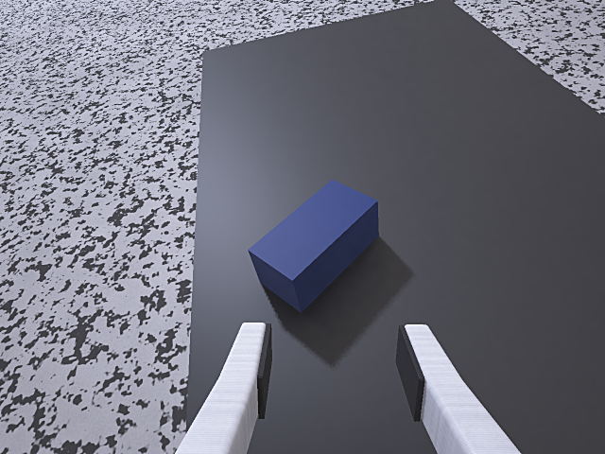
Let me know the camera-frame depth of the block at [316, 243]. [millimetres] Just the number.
159
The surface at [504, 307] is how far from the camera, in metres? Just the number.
0.152
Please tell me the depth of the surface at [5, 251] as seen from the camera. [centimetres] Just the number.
21.9
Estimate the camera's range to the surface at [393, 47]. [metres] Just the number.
0.314
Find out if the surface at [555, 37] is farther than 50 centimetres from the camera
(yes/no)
no
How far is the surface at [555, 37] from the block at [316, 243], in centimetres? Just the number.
25.4
